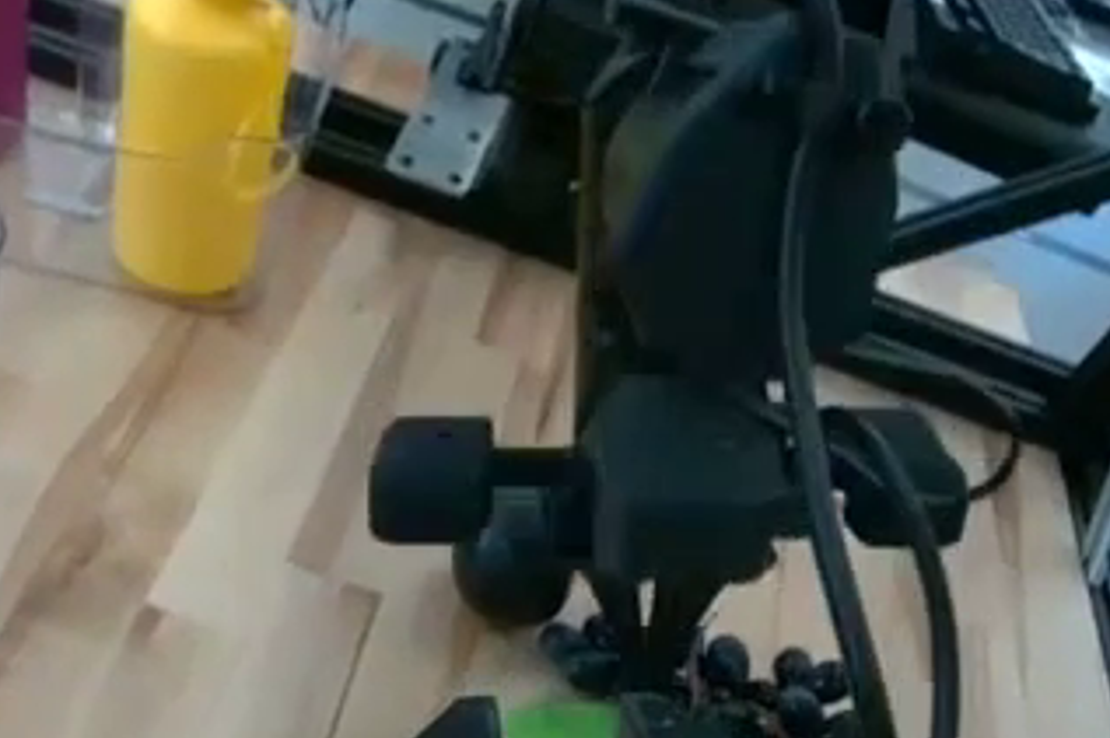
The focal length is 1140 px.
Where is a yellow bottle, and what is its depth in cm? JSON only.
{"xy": [208, 19], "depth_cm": 46.8}
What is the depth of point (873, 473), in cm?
34.3
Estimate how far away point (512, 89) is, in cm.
63.2
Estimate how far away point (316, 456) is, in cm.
52.3
